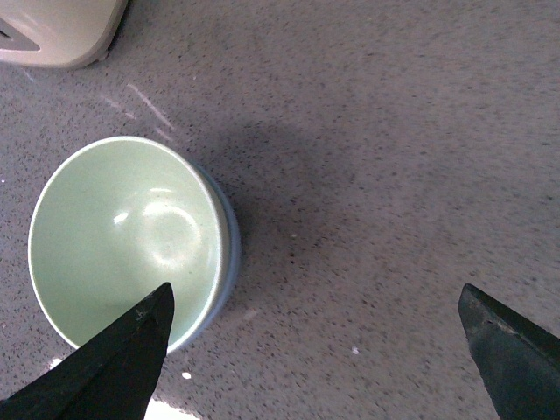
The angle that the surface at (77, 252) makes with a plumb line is 14 deg.
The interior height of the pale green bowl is 8 centimetres.
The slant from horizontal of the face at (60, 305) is 77 deg.
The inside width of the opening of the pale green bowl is 12 centimetres.
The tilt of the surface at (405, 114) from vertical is 90 deg.
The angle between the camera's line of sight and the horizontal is 74 deg.
